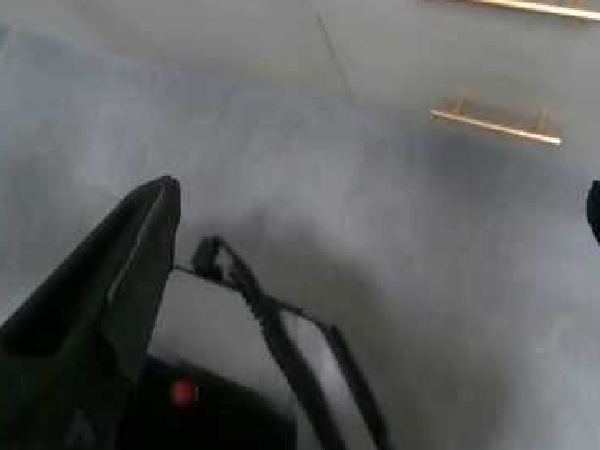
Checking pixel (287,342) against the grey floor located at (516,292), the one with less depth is pixel (287,342).
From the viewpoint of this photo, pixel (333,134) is 33 inches away.
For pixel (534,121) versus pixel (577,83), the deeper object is pixel (534,121).
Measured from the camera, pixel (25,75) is 42 inches away.
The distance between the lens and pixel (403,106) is 26 inches.
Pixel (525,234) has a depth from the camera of 28 inches.
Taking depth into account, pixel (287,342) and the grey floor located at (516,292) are 13 inches apart.
